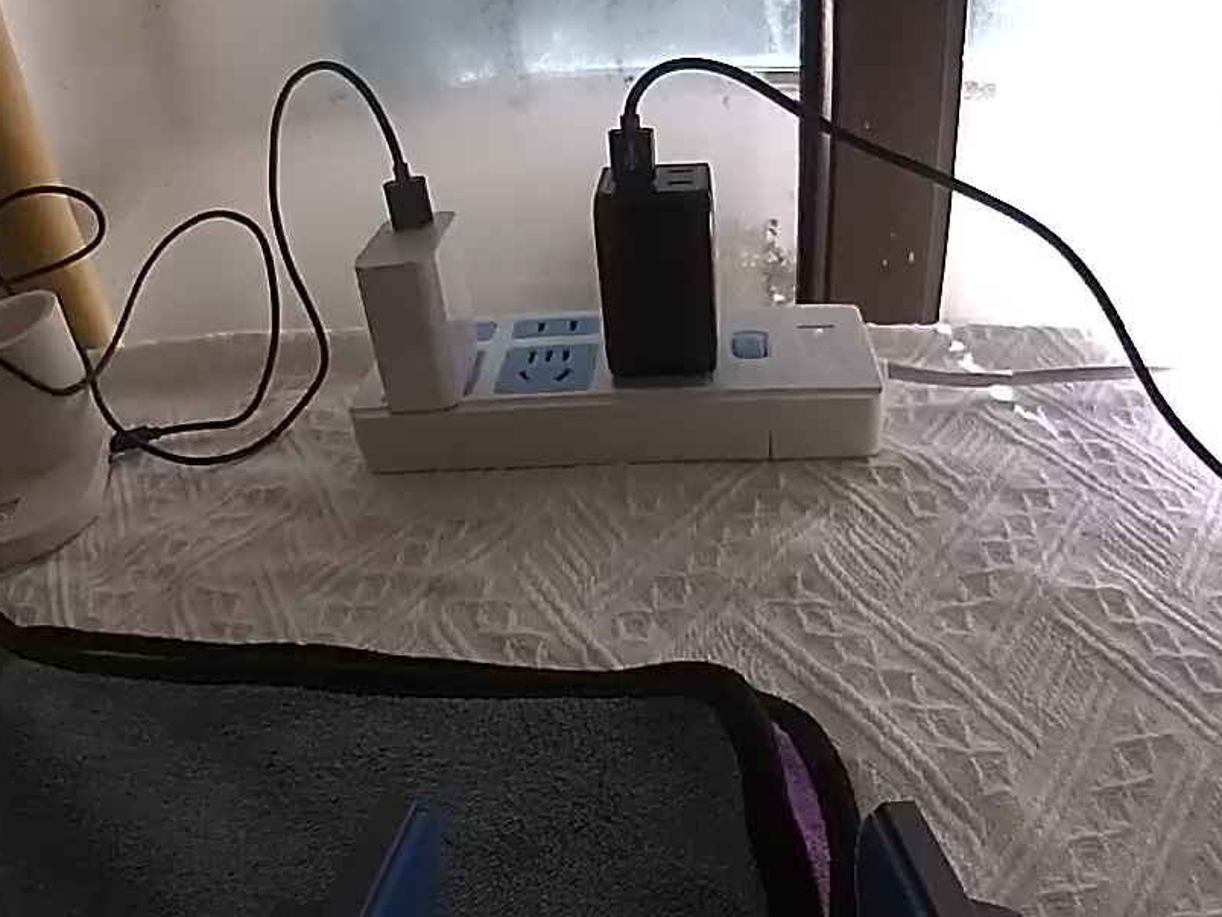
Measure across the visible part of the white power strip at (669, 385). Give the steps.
True size ≈ 18.6 cm
Edge pixels: (355, 396), (881, 379)
Size in the image = √((881 - 355)² + (396 - 379)²) = 526 px
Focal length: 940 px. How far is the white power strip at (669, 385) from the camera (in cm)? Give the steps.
Depth = focal length · true size / size in the image = 940 · 18.6 / 526 = 33.2 cm
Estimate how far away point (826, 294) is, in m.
0.475
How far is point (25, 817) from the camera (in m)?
0.204
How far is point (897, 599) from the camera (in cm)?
26.7
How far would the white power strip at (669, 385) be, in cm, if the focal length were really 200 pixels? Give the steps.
Depth = focal length · true size / size in the image = 200 · 18.6 / 526 = 7.1 cm
